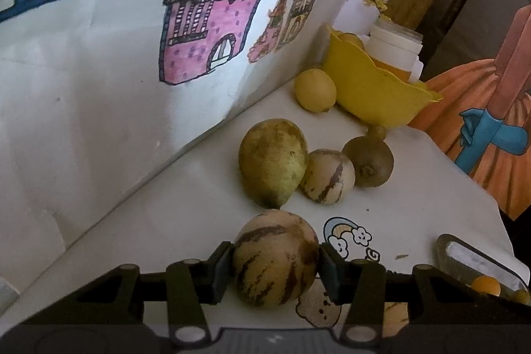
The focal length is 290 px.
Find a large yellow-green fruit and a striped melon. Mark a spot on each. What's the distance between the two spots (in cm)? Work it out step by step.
Large yellow-green fruit: pixel (273, 150), depth ≈ 19.6 cm
Striped melon: pixel (276, 254), depth ≈ 13.6 cm
Gap in the image plane ≈ 5.5 cm
Depth gap = 19.6 - 13.6 = 6.0 cm
Total distance = sqrt(gap in the image plane^2 + depth gap^2) = sqrt(5.5^2 + 6.0^2) = 8.1 cm
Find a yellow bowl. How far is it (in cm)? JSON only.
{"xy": [370, 91], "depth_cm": 37.6}
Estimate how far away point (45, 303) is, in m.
0.093
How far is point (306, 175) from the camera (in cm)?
23.4
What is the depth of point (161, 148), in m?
0.150
